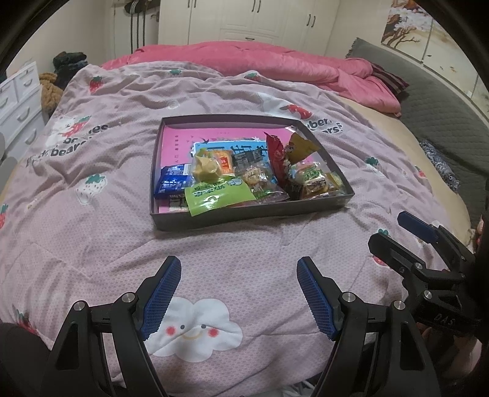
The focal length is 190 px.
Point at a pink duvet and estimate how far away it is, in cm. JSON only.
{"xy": [348, 78], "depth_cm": 81.7}
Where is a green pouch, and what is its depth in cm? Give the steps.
Location: (229, 191)
Edge pixels: (187, 201), (247, 185)
Apparent size = √((247 - 187)² + (201 - 185)²) = 62 px
Real size ≈ 7.4 cm
Distance = focal length × real size / apparent size = 190 × 7.4 / 62 = 22.7 cm
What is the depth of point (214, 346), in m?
0.151
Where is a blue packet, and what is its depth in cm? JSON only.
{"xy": [175, 178], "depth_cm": 23.3}
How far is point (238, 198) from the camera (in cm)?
21.2
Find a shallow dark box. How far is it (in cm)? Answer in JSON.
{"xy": [172, 221], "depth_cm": 20.4}
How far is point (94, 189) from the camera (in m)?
0.224
